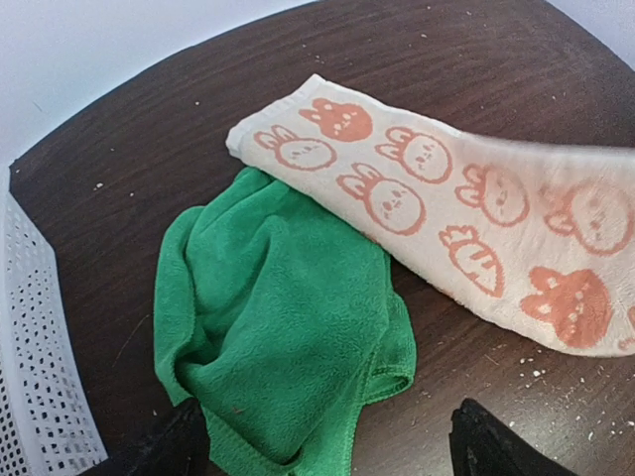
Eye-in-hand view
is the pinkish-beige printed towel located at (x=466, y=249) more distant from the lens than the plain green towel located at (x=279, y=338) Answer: Yes.
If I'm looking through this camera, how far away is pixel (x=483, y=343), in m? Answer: I'd estimate 0.208 m.
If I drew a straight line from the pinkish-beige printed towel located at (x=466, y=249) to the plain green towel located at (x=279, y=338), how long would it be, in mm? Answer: Roughly 143 mm in a straight line.
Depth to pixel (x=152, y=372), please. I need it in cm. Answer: Depth: 21.8 cm.
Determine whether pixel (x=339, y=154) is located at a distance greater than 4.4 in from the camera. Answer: Yes.
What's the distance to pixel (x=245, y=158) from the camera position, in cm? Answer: About 24.5 cm.
